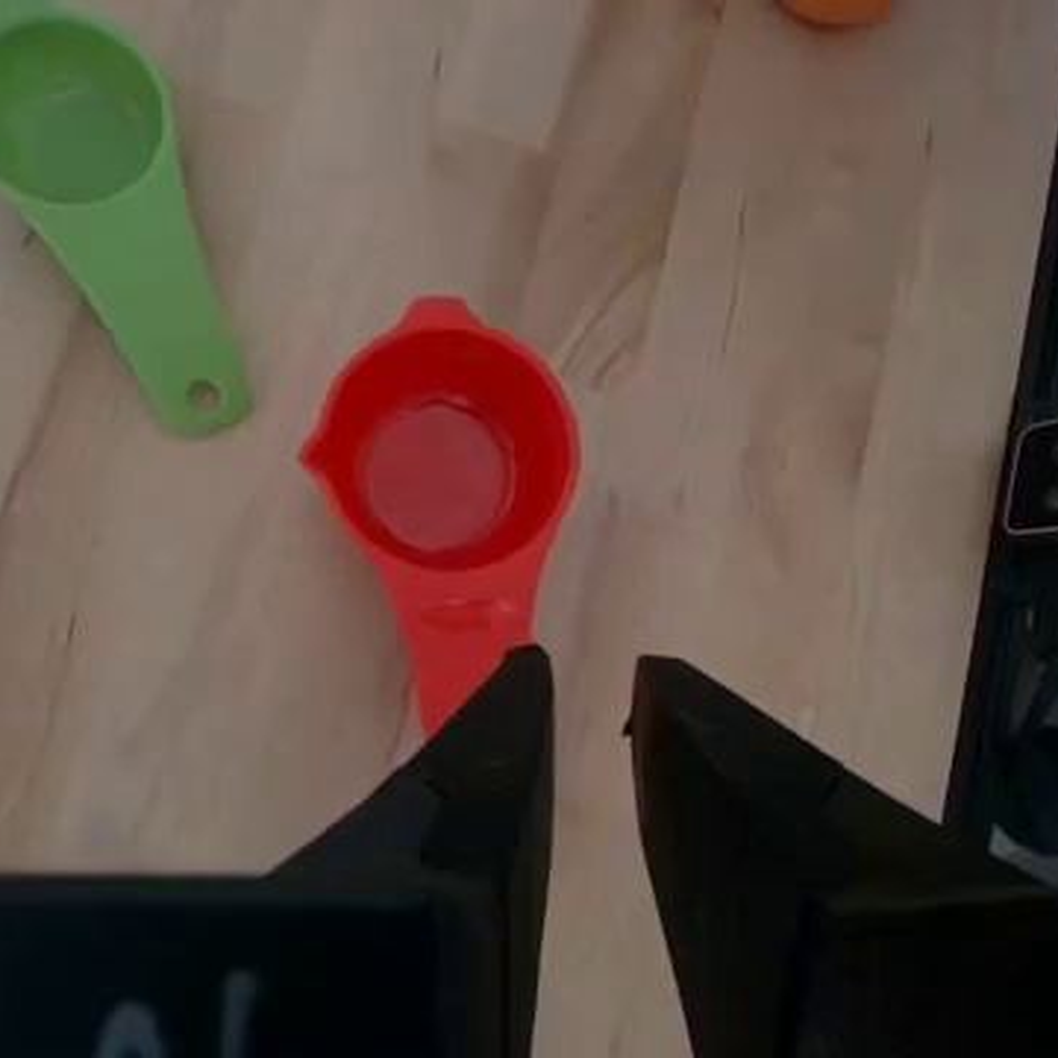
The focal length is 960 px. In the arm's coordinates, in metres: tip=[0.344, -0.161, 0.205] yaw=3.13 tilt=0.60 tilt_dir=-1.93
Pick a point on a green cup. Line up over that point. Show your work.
Green cup: pixel (66, 113)
Where the gripper would land: (408, 732)
Error right in the image ~ -0.116 m
Error up in the image ~ 0.195 m
Image right, in the arm's axes = (cos(yaw), sin(yaw)) = (cos(3.13), sin(3.13)) = (-1.000, 0.012)
Image up, in the arm's axes = (-sin(yaw), cos(yaw)) = (-0.012, -1.000)
Move = error right * image right + error up * image up = -0.116 * (-1.000, 0.012) + 0.195 * (-0.012, -1.000) = (0.114, -0.196) m
New position = tip + move = (0.344, -0.161) + (0.114, -0.196) = (0.458, -0.357) m
Length of the move = sqrt(0.114**2 + (-0.196)**2) = 0.227 m
Lined up before the move (within 0.02 m)? 0.227 >= 0.02, so no
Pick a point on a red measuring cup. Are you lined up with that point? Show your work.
Red measuring cup: pixel (439, 456)
Where the gripper would land: (408, 732)
Error right in the image ~ 0.007 m
Error up in the image ~ 0.090 m
Image right, in the arm's axes = (cos(yaw), sin(yaw)) = (cos(3.13), sin(3.13)) = (-1.000, 0.012)
Image up, in the arm's axes = (-sin(yaw), cos(yaw)) = (-0.012, -1.000)
Move = error right * image right + error up * image up = 0.007 * (-1.000, 0.012) + 0.090 * (-0.012, -1.000) = (-0.008, -0.090) m
New position = tip + move = (0.344, -0.161) + (-0.008, -0.090) = (0.336, -0.251) m
Length of the move = sqrt((-0.008)**2 + (-0.090)**2) = 0.090 m
Lined up (within 0.02 m)? 0.090 >= 0.02, so no
